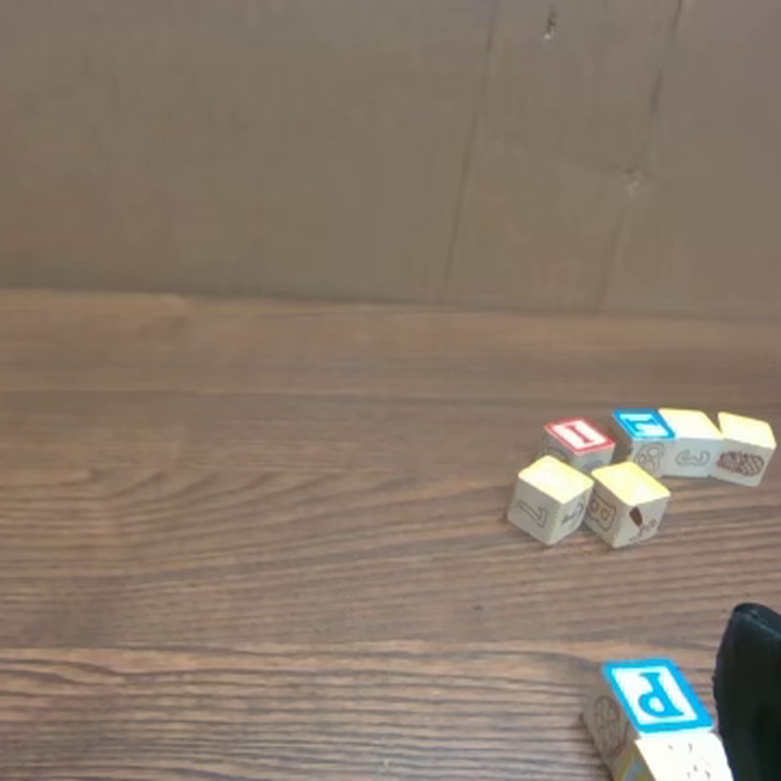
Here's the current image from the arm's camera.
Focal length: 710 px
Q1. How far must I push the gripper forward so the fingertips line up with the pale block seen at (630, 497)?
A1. approximately 22.4 cm

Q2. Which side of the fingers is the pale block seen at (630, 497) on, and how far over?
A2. right 14.7 cm

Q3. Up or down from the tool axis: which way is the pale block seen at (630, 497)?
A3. down

